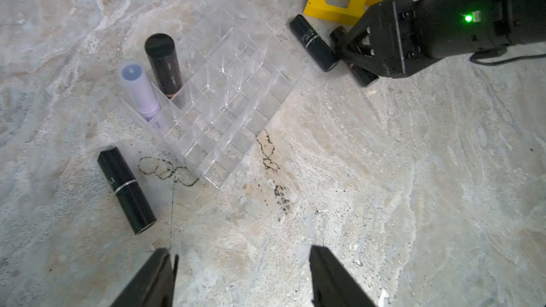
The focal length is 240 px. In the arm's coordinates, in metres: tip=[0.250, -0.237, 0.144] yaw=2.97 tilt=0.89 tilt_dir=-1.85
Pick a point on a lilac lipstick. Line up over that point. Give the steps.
Lilac lipstick: at (140, 91)
Spot straight below the gripper: (223, 246)
Error right in the image ~ -0.064 m
Error up in the image ~ 0.091 m
Image right, in the arm's axes = (cos(yaw), sin(yaw)) = (cos(2.97), sin(2.97)) = (-0.985, 0.171)
Image up, in the arm's axes = (-sin(yaw), cos(yaw)) = (-0.171, -0.985)
Move = error right * image right + error up * image up = -0.064 * (-0.985, 0.171) + 0.091 * (-0.171, -0.985) = (0.047, -0.101) m
Target = tip + move = (0.250, -0.237) + (0.047, -0.101) = (0.297, -0.338) m
Distance to move = sqrt(0.047**2 + (-0.101)**2) = 0.111 m
Lined up before moving (within 0.02 m)? 0.111 >= 0.02, so no
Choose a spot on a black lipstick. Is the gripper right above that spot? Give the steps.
Black lipstick: at (162, 62)
Spot straight below the gripper: (223, 246)
Error right in the image ~ -0.051 m
Error up in the image ~ 0.113 m
Image right, in the arm's axes = (cos(yaw), sin(yaw)) = (cos(2.97), sin(2.97)) = (-0.985, 0.171)
Image up, in the arm's axes = (-sin(yaw), cos(yaw)) = (-0.171, -0.985)
Move = error right * image right + error up * image up = -0.051 * (-0.985, 0.171) + 0.113 * (-0.171, -0.985) = (0.031, -0.120) m
Target = tip + move = (0.250, -0.237) + (0.031, -0.120) = (0.281, -0.357) m
Distance to move = sqrt(0.031**2 + (-0.120)**2) = 0.124 m
Lined up (within 0.02 m)? 0.124 >= 0.02, so no
